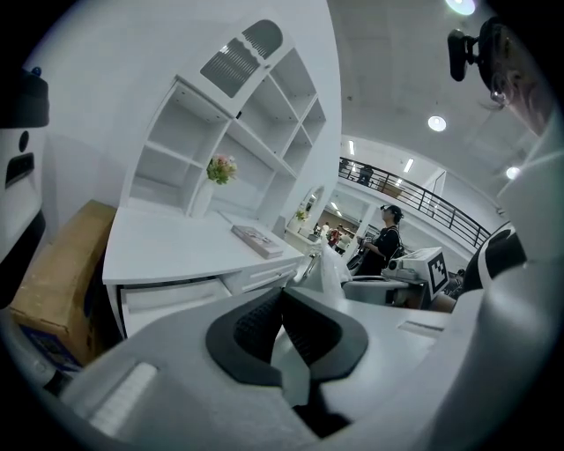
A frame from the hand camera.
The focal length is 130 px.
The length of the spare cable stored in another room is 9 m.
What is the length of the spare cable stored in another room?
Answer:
9 m
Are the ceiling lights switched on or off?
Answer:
Switched on
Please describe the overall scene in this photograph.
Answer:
The photograph shows a bright indoor space with white furniture, including a desk with shelving above it, seen past a dark gripper in the foreground. A person in dark clothing and a cap stands farther back, beneath an upper level with a railing. A brown cardboard box is visible on the left side.
Quick check: how far is the drawer at pixel (166, 296) from the spot at pixel (359, 219)? Report lengths in centimeters. Use a full sentence.
Answer:
The real-world distance between the drawer at pixel (166, 296) and the spot at pixel (359, 219) is approximately 537.0 cm.
Quick one: depth of the drawer at pixel (166, 296)? Report lengths in centimeters. Use a full sentence.
Answer:
The drawer at pixel (166, 296) appears at a camera distance of 31.3 cm.
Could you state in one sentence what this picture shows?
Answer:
The picture shows a wide-angle view from behind a dark gripper, facing white furniture in a large room where a person stands in the background.
Is the spot at pixel (322, 125) less than 180 cm out from the lens?
Answer:
yep
